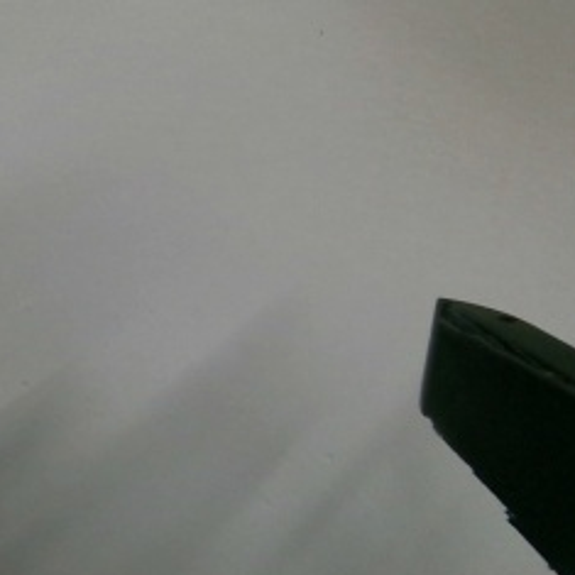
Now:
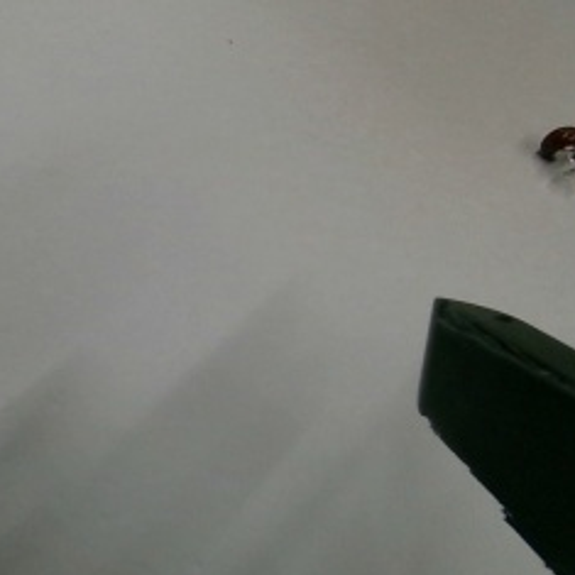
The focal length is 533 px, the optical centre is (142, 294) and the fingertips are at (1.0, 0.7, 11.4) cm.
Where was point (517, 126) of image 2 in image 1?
out of view
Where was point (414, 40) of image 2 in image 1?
[487, 37]
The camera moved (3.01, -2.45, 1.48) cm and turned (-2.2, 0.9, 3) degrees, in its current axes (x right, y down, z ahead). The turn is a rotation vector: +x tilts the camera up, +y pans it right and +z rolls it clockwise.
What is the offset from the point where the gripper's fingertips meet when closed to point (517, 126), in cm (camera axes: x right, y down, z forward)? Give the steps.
Match in image 1: out of view, so can't triangulate
Depth ~ 18.4 cm
Right of the camera ~ 13.1 cm
Down from the camera ~ -5.8 cm
From the fingertips = (right, down, depth) - fingertips = (13.1, -5.8, 18.4) - (1.0, 0.7, 11.4) = (12.1, -6.5, 7.0) cm
Would the fingertips close on that exact spot? no
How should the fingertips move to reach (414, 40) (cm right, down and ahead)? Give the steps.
Match in image 1: (487, 37)
Lens distortion: small
With the camera's turn undone = (487, 37) rotated by (2.2, -0.9, -3) degrees = (467, -4)
Disparity in x = 467 - 414 = 53 px
Pixels from centre = 467 - 142 = 325 px
Depth = (focal length * move right - pixels from centre * move ahead) / disparity = (533 * 3.01 - 325 * 1.48) / 53 = (1604.33 - 481) / 53 = 1123.33 / 53 = 21.2 cm
Right of the camera ~ 11.0 cm
Down from the camera ~ -10.2 cm
From the fingertips = (right, down, depth) - fingertips = (11.0, -10.2, 21.2) - (1.0, 0.7, 11.4) = (10.0, -10.9, 9.8) cm
Would the fingertips close on that exact spot? no
